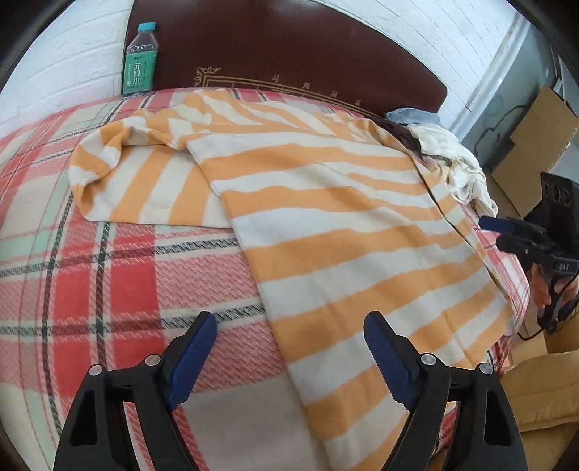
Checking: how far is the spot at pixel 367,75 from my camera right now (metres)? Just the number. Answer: 0.388
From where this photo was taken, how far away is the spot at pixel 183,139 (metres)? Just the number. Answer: 0.170
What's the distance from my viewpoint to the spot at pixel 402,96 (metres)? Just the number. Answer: 0.450
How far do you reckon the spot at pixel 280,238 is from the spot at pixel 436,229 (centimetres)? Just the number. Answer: 23.7
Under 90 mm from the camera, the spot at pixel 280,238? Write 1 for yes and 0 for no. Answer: 0
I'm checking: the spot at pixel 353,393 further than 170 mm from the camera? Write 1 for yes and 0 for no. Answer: 0
